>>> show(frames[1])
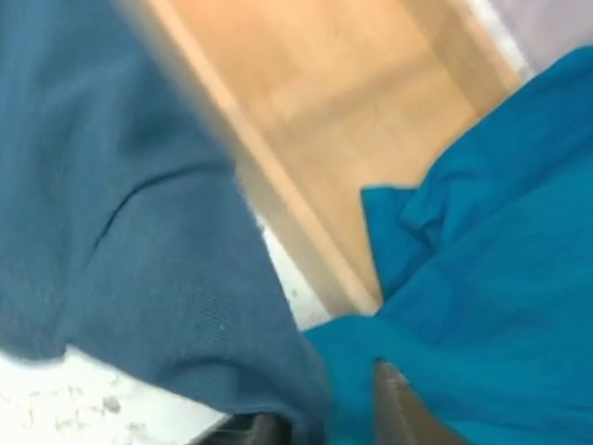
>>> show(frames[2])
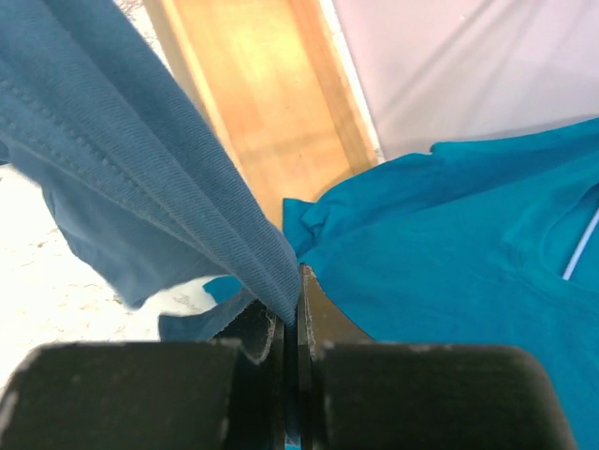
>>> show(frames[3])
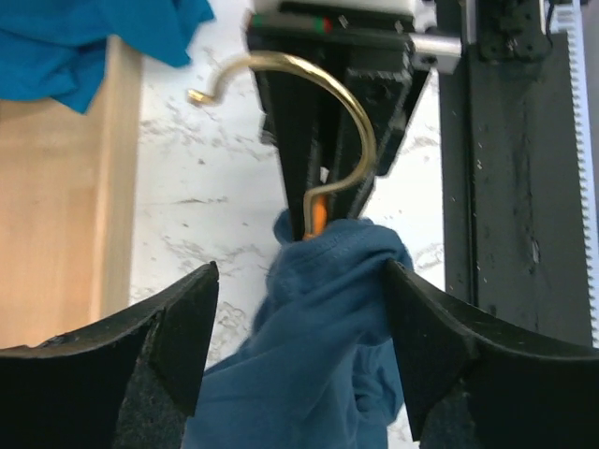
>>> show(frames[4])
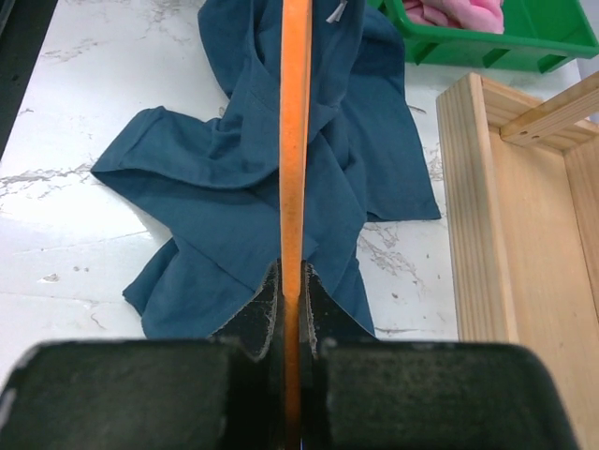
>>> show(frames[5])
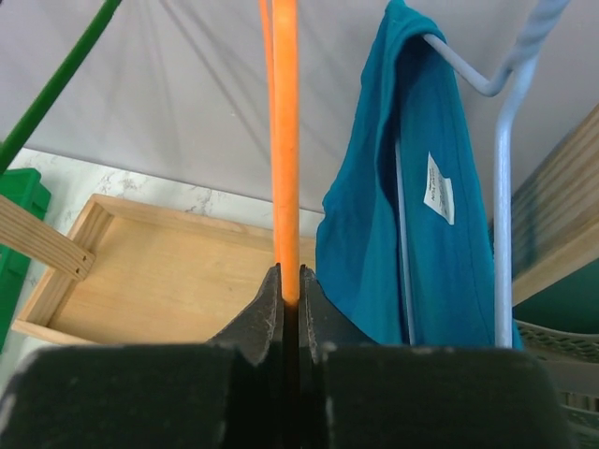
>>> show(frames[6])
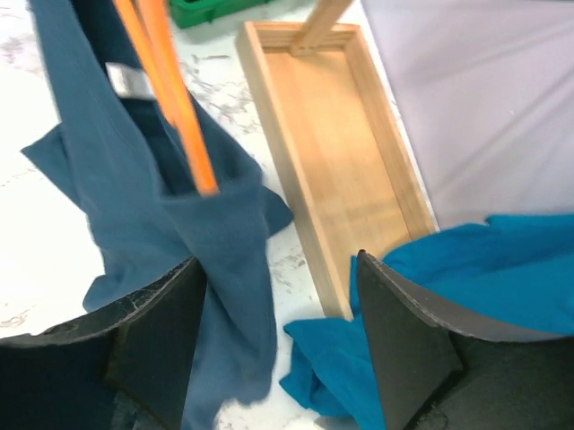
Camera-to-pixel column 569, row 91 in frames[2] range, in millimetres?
414
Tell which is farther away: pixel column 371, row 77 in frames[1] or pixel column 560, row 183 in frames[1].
pixel column 371, row 77 in frames[1]
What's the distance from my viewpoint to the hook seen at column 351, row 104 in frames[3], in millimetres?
133
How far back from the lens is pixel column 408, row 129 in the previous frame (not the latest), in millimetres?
208
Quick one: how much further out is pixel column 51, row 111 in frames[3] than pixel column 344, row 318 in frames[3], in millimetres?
370
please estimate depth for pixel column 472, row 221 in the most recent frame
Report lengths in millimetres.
637
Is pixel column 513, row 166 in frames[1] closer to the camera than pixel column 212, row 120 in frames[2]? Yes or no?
No.
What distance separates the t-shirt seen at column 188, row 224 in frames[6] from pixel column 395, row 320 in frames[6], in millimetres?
76
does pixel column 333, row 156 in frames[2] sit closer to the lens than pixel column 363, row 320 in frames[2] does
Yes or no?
No.
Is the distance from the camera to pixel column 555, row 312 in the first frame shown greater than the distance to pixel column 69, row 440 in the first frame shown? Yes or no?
No.
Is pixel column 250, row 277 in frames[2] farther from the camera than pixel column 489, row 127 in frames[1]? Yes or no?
No.
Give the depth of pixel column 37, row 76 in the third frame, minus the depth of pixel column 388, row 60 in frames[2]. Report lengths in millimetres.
-89
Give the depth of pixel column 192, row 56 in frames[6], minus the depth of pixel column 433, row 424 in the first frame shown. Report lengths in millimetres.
444
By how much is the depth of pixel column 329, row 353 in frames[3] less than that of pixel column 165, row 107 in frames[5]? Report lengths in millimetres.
367
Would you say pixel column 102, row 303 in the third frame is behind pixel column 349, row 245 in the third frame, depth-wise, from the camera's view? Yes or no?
Yes.
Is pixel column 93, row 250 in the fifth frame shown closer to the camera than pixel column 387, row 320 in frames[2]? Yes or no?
No.
